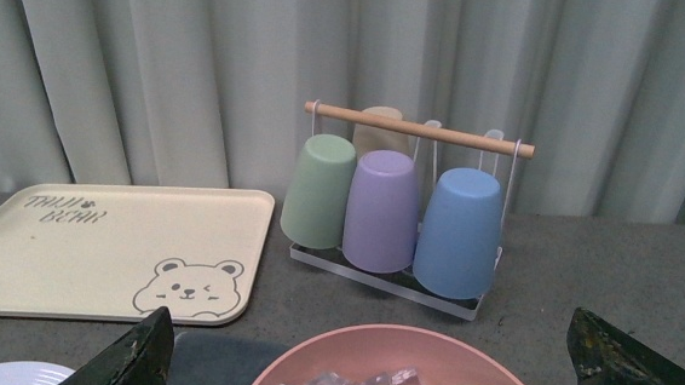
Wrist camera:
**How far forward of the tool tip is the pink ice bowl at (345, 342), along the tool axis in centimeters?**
18.3 centimetres

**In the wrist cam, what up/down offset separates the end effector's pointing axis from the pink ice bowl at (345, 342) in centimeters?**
down by 19.1 centimetres

